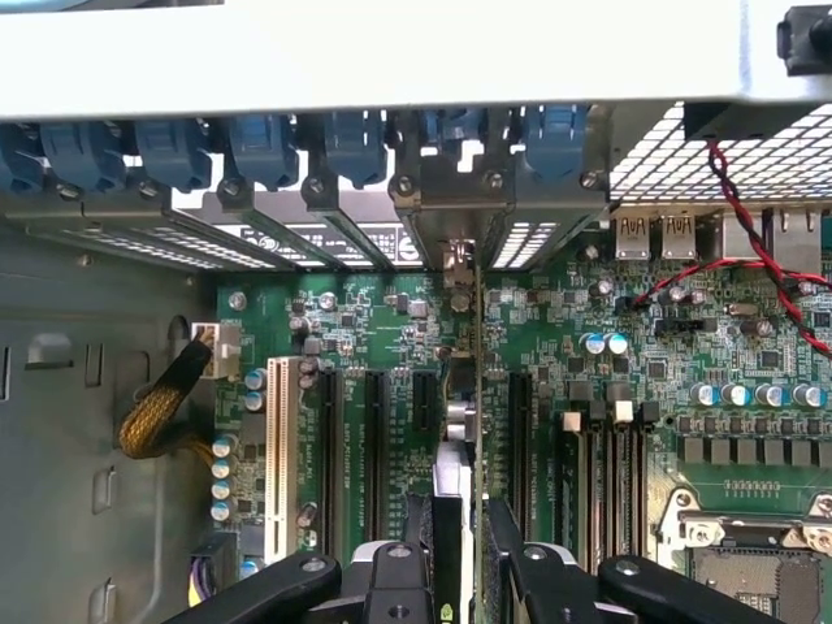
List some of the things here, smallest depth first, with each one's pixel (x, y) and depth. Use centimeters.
- blue plastic clip: [554, 135]; 10.0 cm
- blue plastic clip: [356, 151]; 10.4 cm
- blue plastic clip: [261, 146]; 10.4 cm
- blue plastic clip: [173, 152]; 10.7 cm
- blue plastic clip: [87, 156]; 10.8 cm
- blue plastic clip: [446, 129]; 10.8 cm
- silver capacitor: [762, 328]; 20.1 cm
- silver capacitor: [805, 395]; 20.3 cm
- silver capacitor: [766, 394]; 20.3 cm
- silver capacitor: [702, 394]; 20.5 cm
- silver capacitor: [671, 295]; 20.6 cm
- silver capacitor: [603, 287]; 20.8 cm
- black memory slot: [637, 437]; 20.9 cm
- green motherboard: [692, 433]; 21.2 cm
- black memory slot: [520, 385]; 21.5 cm
- black expansion slot: [424, 382]; 21.9 cm
- black expansion slot: [377, 382]; 22.0 cm
- black memory slot: [330, 384]; 22.1 cm

